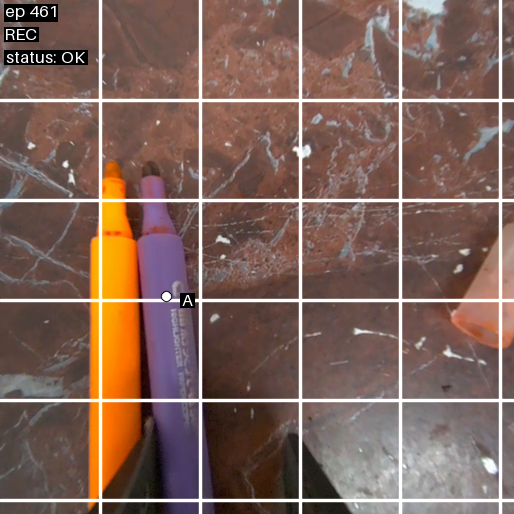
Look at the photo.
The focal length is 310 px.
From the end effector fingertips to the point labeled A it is 2 inches.
